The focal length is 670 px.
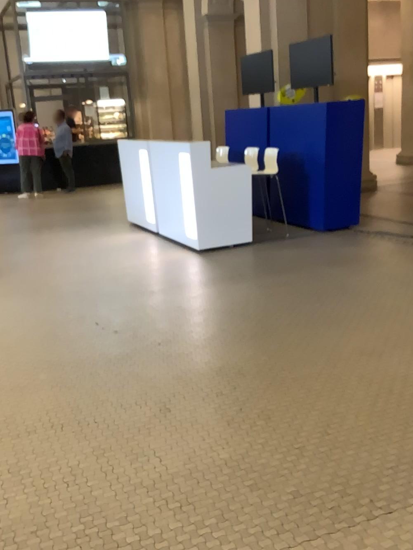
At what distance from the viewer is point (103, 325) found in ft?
15.6

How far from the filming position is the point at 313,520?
2.36m

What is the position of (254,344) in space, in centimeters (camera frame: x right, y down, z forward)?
(30, 43, 418)

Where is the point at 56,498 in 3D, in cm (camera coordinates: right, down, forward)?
(-58, 87, 261)

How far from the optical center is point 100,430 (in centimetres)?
315

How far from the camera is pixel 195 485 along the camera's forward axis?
263cm

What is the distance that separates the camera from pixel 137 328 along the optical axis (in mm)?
4644

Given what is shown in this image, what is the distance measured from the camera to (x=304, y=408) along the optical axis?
3232 millimetres

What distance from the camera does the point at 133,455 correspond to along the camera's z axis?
290 cm

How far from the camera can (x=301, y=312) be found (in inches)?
186

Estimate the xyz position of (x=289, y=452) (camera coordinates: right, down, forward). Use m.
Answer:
(0.35, 0.75, 2.84)

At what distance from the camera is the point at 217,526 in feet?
7.77
